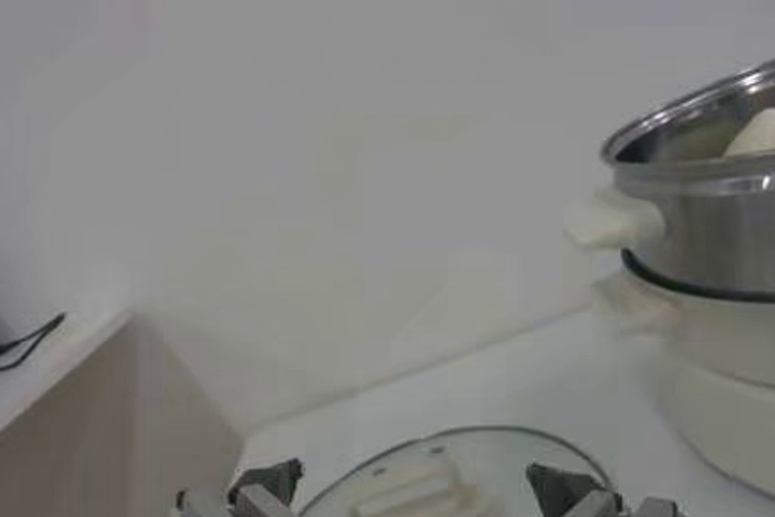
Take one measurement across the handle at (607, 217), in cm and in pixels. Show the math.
Actual size ~ 5.9 cm
Endpoints: (563, 222), (659, 213)
Size in the image = sqrt((659 - 563)**2 + (222 - 213)**2) = 96 px
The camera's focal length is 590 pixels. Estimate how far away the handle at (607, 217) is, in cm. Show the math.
Distance from the camera = focal length * actual size / size in the image = 590 * 5.9 / 96 = 36.3 cm
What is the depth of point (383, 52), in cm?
58.7
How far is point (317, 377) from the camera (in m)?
0.716
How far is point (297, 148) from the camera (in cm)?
62.1
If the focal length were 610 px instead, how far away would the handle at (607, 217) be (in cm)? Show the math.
Distance from the camera = focal length * actual size / size in the image = 610 * 5.9 / 96 = 37.5 cm
